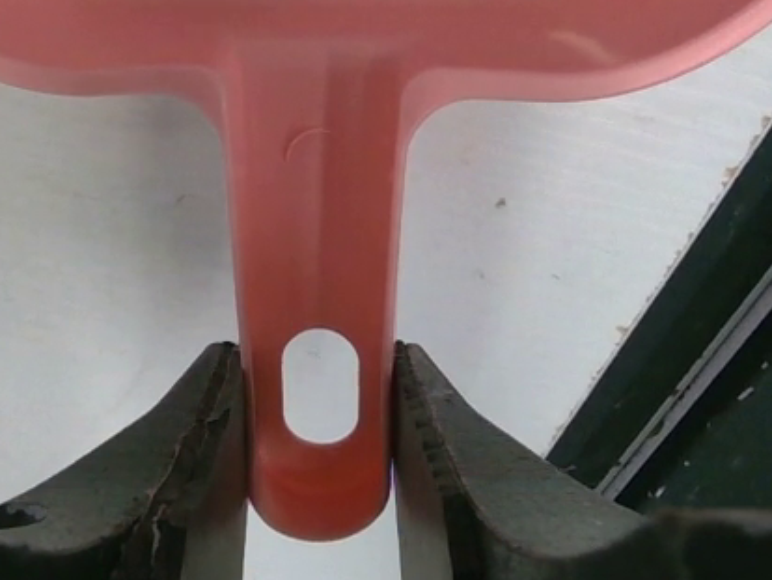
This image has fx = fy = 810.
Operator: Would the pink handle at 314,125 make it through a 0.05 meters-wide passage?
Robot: yes
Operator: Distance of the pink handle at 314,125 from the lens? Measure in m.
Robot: 0.112 meters
